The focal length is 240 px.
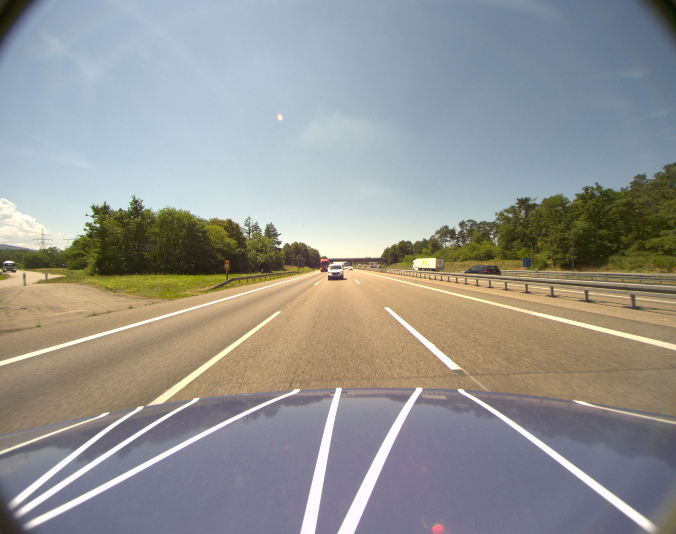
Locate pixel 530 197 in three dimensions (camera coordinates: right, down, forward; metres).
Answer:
(53.61, -20.30, 66.71)

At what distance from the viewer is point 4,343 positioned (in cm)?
588

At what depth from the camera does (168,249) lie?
35.5 m

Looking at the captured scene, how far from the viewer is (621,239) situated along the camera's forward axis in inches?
2018

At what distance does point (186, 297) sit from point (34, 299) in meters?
7.61

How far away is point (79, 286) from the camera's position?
62.1ft

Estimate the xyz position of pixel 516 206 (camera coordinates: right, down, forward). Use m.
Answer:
(51.23, -18.22, 68.68)

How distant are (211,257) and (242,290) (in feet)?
88.3

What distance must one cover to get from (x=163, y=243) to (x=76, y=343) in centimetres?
3247

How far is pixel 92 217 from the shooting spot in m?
31.7

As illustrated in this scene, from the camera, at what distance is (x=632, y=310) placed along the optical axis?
22.9 feet

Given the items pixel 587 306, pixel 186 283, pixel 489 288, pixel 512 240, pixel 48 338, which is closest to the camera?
pixel 48 338

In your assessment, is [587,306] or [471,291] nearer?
[587,306]

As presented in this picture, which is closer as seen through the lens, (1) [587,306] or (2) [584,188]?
(1) [587,306]

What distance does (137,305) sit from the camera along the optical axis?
1147cm

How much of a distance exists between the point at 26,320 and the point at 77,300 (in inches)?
198

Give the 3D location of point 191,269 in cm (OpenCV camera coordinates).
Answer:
(-2310, -6, 3713)

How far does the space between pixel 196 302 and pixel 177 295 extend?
440cm

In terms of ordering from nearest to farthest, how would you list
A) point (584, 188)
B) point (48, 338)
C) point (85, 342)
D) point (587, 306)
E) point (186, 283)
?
point (85, 342), point (48, 338), point (587, 306), point (186, 283), point (584, 188)

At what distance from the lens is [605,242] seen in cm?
3978

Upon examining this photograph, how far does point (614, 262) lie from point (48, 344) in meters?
60.0

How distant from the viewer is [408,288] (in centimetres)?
1496

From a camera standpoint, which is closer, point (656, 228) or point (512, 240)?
point (656, 228)
